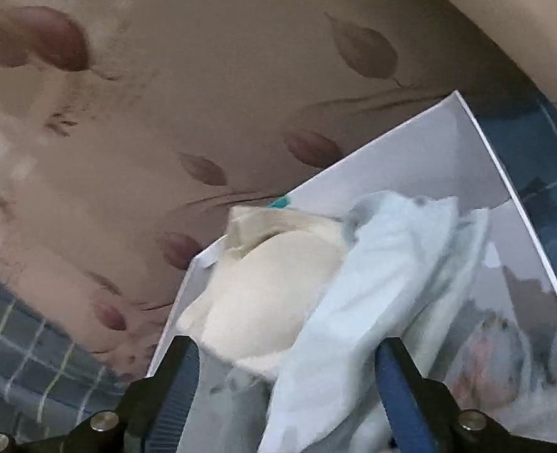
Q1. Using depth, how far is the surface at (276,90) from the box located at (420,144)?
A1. 0.204 m

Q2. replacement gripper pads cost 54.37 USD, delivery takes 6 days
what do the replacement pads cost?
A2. 54.37 USD

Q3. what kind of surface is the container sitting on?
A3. beige fabric with a leaf print

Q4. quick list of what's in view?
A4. white box, pale blue cloth-like item, crumpled cream item, leaf-print fabric, dark gripper fingers

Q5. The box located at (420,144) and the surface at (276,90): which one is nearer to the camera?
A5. the box located at (420,144)

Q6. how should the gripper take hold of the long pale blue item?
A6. pinch it gently, it looks soft

